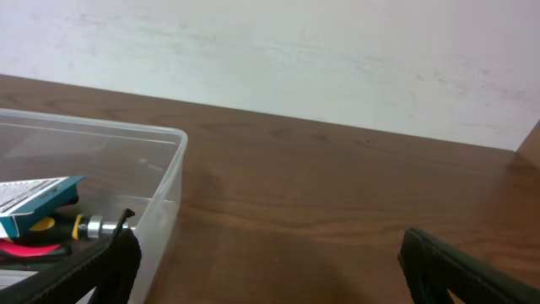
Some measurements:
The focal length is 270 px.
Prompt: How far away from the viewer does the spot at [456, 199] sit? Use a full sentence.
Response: The spot at [456, 199] appears at a camera distance of 43.1 cm.

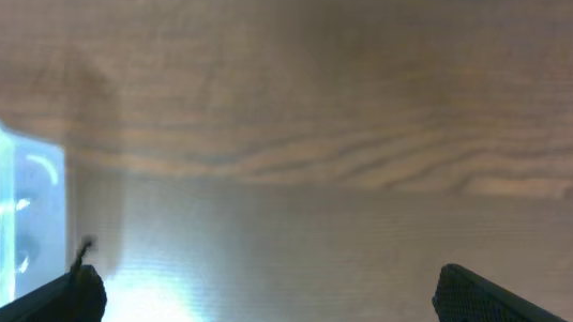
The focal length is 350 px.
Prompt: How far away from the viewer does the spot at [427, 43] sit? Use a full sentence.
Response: The spot at [427, 43] appears at a camera distance of 35.4 cm.

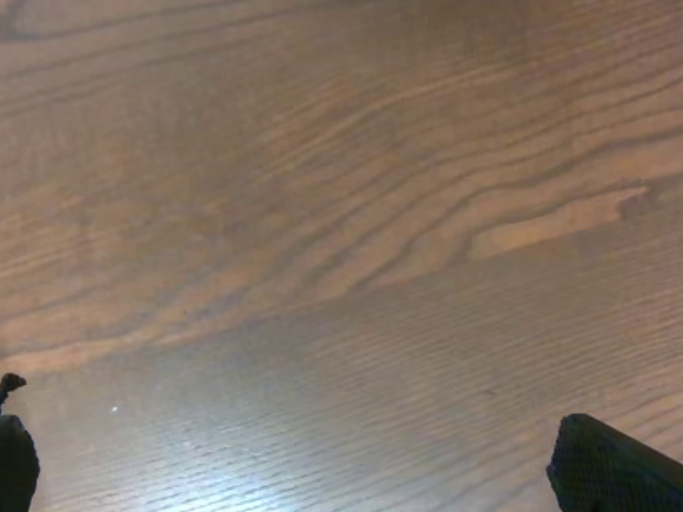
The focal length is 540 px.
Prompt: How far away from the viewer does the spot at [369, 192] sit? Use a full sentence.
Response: The spot at [369, 192] appears at a camera distance of 37.4 cm.

